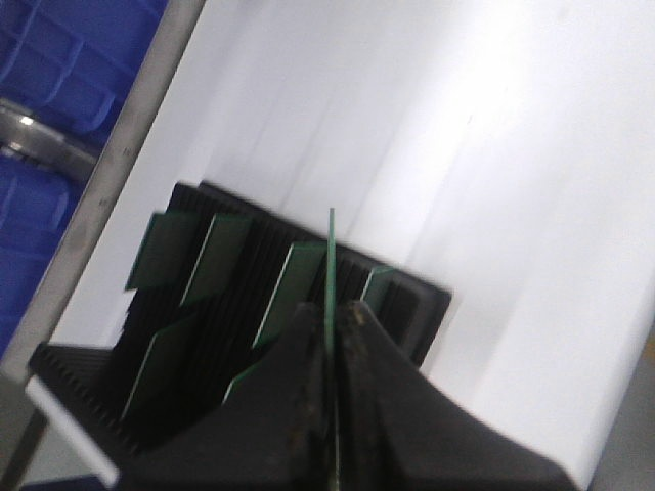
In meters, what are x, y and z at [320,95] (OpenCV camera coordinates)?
(-0.007, -0.113, 0.445)

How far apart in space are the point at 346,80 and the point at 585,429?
31.1 cm

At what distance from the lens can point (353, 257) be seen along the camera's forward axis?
0.366m

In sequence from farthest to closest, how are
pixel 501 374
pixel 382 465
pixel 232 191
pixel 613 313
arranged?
pixel 232 191 → pixel 501 374 → pixel 613 313 → pixel 382 465

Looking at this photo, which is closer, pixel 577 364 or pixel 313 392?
pixel 313 392

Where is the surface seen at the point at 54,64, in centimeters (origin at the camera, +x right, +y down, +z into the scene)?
(-24.5, -14.1, 45.3)

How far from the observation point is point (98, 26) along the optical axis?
477mm

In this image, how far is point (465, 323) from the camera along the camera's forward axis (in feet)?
1.090

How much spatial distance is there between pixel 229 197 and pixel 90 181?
0.171 m

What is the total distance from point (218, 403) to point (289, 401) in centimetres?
33.4

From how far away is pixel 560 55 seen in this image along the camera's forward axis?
1.134 feet

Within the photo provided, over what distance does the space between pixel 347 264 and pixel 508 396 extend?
0.130 metres

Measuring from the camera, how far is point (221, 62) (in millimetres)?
520

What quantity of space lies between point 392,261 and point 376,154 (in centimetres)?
8.9

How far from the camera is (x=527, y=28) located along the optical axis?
14.27 inches

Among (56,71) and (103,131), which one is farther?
(103,131)

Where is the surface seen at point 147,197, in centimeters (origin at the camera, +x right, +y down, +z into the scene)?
(-18.7, -2.6, 52.2)

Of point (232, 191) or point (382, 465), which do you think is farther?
point (232, 191)

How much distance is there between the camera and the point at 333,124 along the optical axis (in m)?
0.430

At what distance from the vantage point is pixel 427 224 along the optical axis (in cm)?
36.4

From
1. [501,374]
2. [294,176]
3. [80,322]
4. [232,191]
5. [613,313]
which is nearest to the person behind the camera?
[613,313]

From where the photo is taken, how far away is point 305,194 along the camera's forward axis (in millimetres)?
426

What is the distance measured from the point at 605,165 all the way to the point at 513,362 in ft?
0.444
